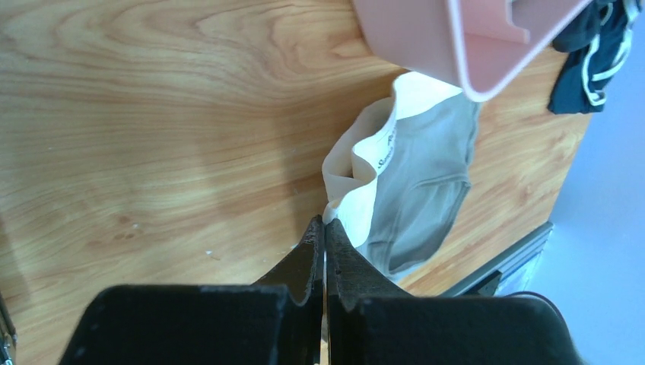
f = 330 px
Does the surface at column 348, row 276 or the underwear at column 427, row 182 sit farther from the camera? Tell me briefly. Farther: the underwear at column 427, row 182
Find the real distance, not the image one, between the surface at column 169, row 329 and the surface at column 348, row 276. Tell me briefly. I get 5.6 cm.
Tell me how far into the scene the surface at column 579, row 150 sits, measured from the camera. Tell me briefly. Somewhere near 62.2 cm.
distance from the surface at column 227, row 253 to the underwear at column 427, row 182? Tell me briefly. About 18.9 cm apart.
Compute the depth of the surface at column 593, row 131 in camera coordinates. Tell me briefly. That's 59.4 cm.
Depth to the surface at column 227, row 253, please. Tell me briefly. I'd estimate 23.0 cm.
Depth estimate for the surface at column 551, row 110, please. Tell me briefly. Somewhere near 43.5 cm.
